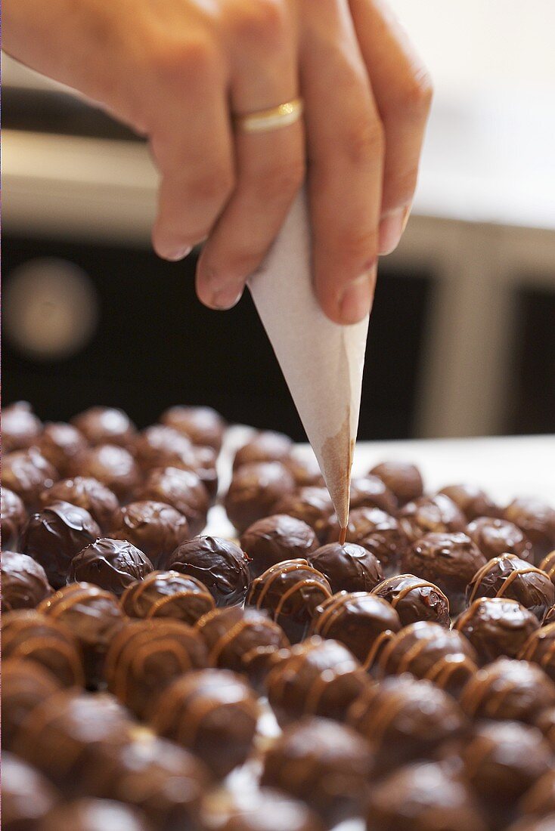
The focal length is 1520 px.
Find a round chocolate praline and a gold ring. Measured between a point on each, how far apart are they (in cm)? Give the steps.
Round chocolate praline: at (321, 767), depth ≈ 36.1 cm
Gold ring: at (271, 117), depth ≈ 38.1 cm
Offset in the image plane ≈ 15.9 cm
Depth offset = 38.1 − 36.1 = 2.0 cm
Distance = √(offset in the image plane² + depth offset²) = √(15.9² + 2.0²) = 16.0 cm
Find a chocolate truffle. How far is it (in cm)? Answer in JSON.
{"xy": [405, 720], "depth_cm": 38.1}
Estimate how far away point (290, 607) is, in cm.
45.8
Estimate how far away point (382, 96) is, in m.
0.403
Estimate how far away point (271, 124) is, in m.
0.381
